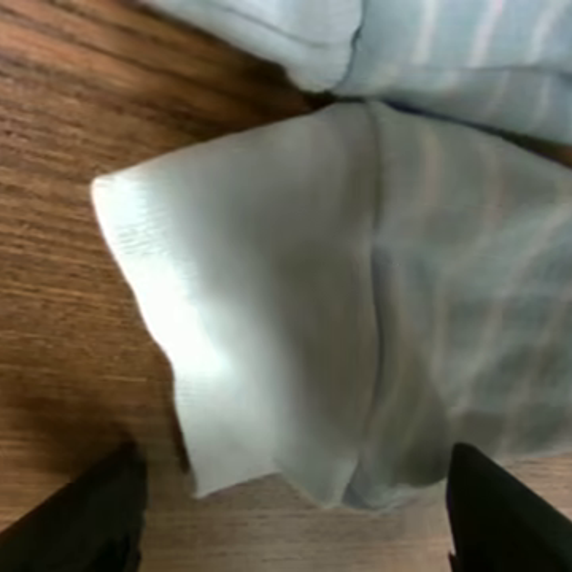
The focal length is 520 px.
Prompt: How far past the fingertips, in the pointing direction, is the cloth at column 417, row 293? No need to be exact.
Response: 1 cm

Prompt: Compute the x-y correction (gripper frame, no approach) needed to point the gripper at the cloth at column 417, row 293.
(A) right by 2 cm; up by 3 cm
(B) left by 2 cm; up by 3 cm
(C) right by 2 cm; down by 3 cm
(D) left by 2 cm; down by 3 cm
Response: (A)

